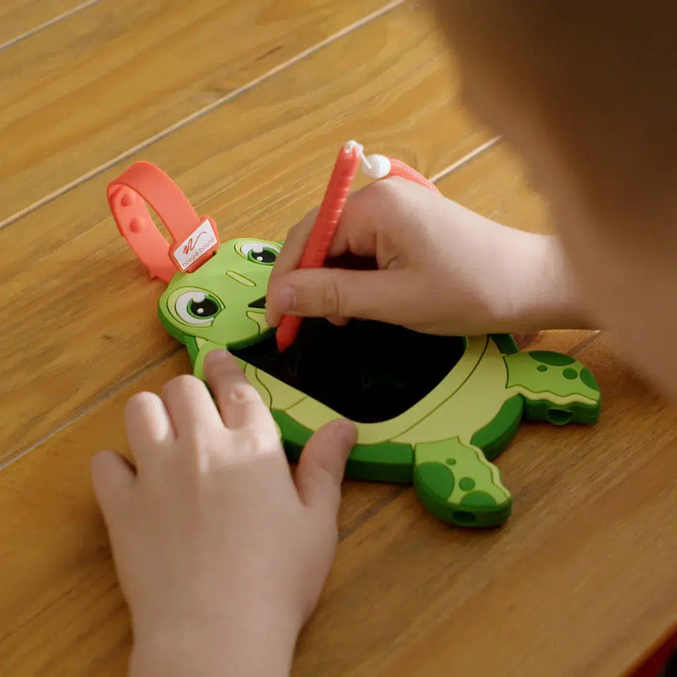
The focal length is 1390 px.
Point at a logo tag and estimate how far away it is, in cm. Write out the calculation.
Location: (196, 245)
Edge pixels: (178, 263), (213, 226)
Apparent span = √((213 − 178)² + (263 − 226)²) = 51 px
Physical span ≈ 2.1 cm
Depth = focal length × physical span ÷ apparent span = 1390 × 2.1 ÷ 51 = 57.2 cm
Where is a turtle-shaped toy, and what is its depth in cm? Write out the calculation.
Location: (382, 385)
Edge pixels: (162, 300), (592, 422)
Apparent span = √((592 − 162)² + (422 − 300)²) = 447 px
Physical span ≈ 17.1 cm
Depth = focal length × physical span ÷ apparent span = 1390 × 17.1 ÷ 447 = 53.2 cm
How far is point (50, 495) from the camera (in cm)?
51.9
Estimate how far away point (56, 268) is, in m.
0.596
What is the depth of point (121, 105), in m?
0.667
